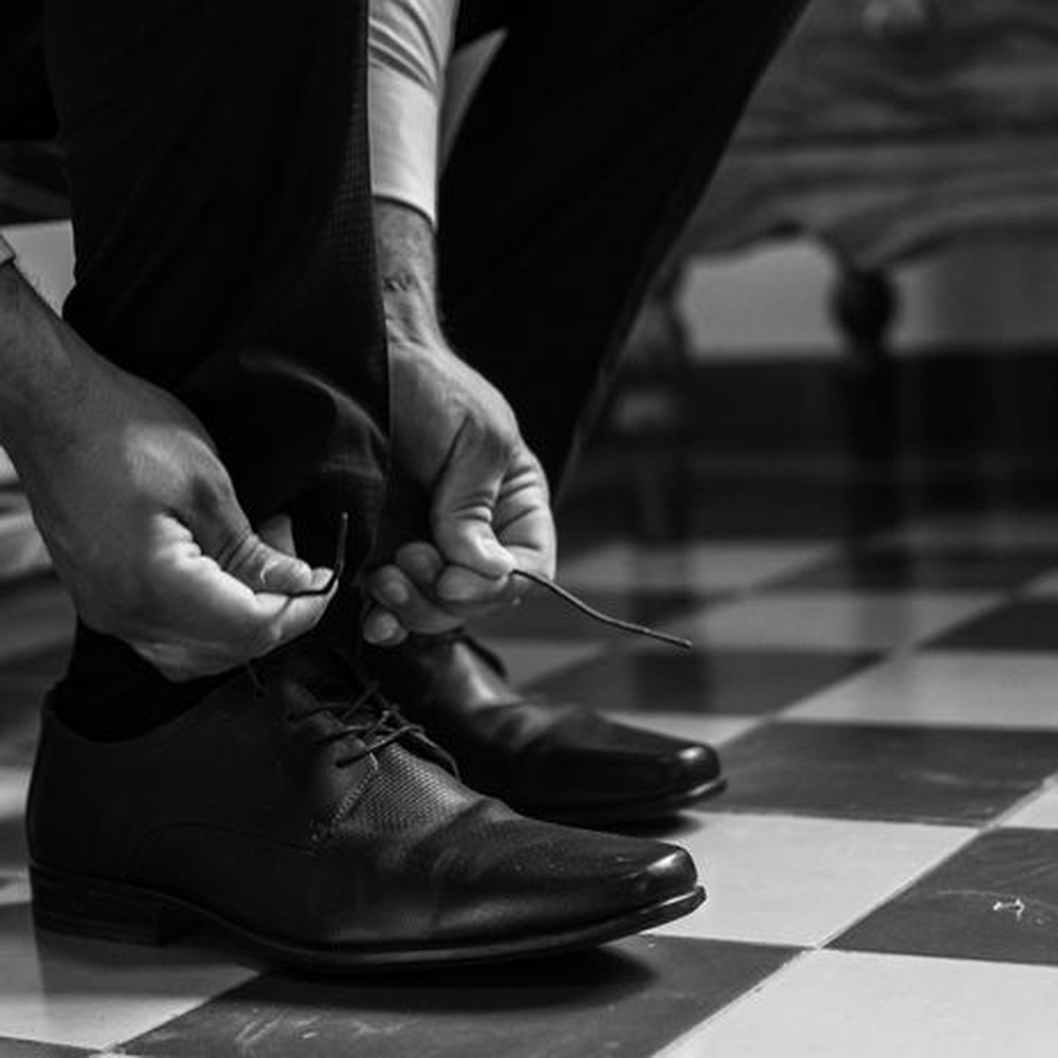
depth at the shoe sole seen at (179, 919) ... 1.657 m
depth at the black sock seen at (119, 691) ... 1.651 m
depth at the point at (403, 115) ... 1.760 m
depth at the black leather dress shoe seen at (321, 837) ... 1.595 m
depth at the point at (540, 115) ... 1.921 m
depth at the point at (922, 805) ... 1.841 m
